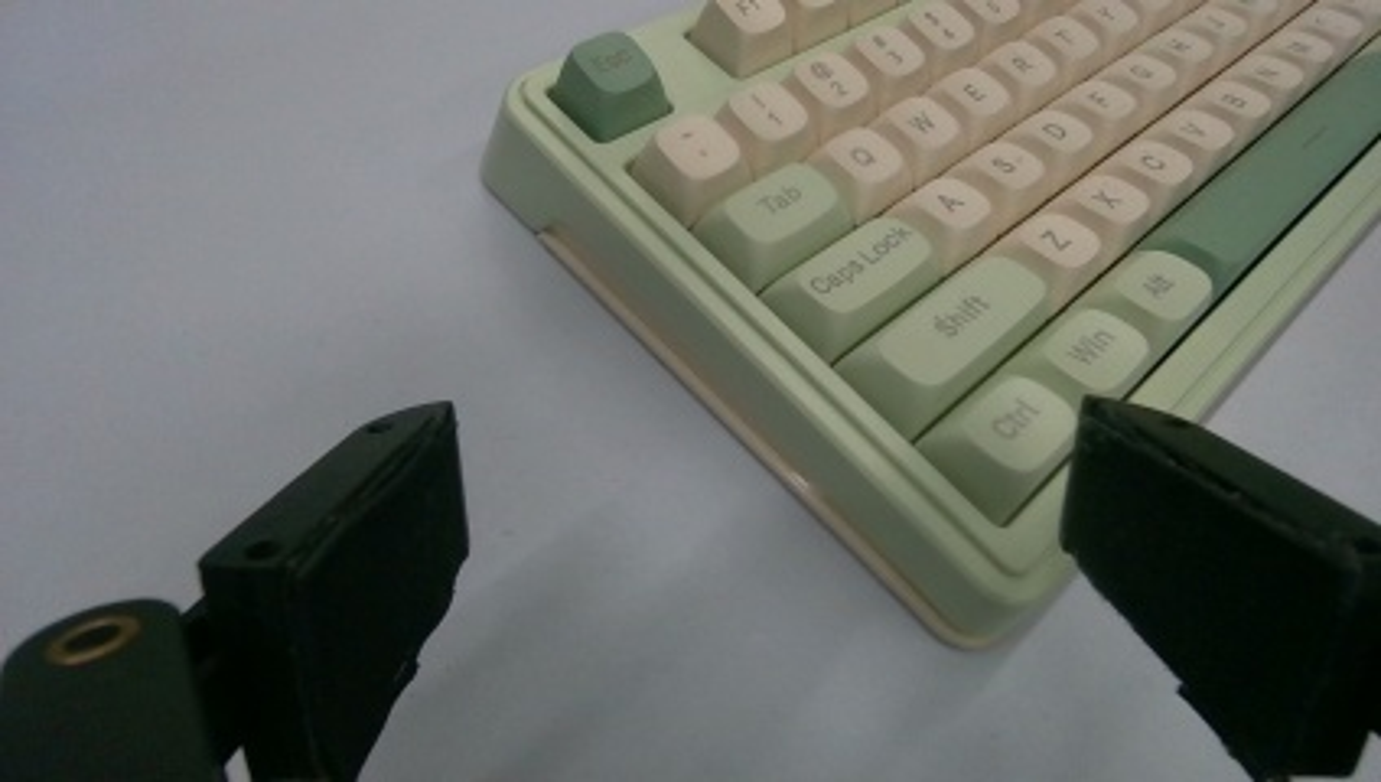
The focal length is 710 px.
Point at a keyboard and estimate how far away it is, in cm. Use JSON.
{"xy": [936, 219], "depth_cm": 13.4}
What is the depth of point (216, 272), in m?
0.155
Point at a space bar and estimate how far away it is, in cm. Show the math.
Position in the image: (1239, 213)
Edges: (1255, 146), (1307, 205)
Size in pixels = √((1307 - 1255)² + (205 - 146)²) = 79 px
Real size ≈ 1.7 cm
Depth = focal length × real size / size in pixels = 710 × 1.7 / 79 = 15.3 cm
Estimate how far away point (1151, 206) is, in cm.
14.3
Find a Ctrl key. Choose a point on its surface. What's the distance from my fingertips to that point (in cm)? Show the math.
Where the fingertips would meet: at (751, 438), depth ≈ 11.4 cm
Ctrl key: at (998, 444), depth ≈ 11.0 cm
Forward = object depth - fingertip depth = 11.0 - 11.4 = -0.4 cm
Right of the fingertips ≈ 3.8 cm
Down from the fingertips ≈ 0.1 cm
Total distance = √(forward² + right² + down²) = √((-0.4)² + 3.8² + 0.1²) = 3.8 cm
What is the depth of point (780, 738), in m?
0.110
